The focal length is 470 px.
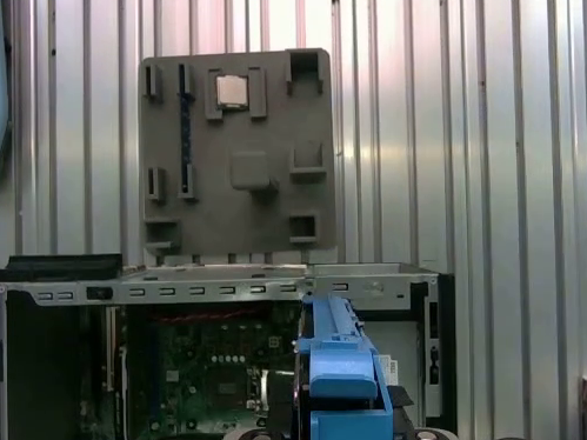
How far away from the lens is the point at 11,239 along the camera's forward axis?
525mm

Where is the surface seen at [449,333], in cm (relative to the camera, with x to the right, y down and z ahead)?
(11.4, 8.3, 33.5)

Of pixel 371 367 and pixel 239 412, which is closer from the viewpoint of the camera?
pixel 371 367

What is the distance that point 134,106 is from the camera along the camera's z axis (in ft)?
1.726

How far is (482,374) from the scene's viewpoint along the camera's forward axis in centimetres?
50.3

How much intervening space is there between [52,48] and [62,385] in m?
0.368

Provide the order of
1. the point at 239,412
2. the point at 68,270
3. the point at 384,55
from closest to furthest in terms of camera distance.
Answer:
the point at 68,270, the point at 239,412, the point at 384,55

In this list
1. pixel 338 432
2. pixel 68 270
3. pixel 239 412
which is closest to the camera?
pixel 338 432

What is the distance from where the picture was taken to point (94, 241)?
0.521m

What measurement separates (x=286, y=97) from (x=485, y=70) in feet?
0.735

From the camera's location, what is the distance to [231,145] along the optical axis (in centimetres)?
51.1

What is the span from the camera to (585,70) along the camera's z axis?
51.0 centimetres

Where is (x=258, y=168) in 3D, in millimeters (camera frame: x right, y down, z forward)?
(-27, -40, 369)

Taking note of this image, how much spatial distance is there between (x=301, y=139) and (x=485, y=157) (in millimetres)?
204

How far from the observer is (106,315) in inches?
19.37

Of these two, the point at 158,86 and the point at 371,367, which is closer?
the point at 371,367

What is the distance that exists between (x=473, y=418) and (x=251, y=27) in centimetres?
49.8

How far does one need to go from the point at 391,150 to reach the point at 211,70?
21.4 centimetres

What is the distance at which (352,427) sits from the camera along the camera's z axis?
0.119 m

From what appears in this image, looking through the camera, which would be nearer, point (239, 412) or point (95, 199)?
point (239, 412)

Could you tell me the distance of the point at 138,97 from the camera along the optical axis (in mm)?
516

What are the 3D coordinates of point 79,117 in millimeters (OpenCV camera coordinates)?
(-239, -115, 527)

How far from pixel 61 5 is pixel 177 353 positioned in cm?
40.9
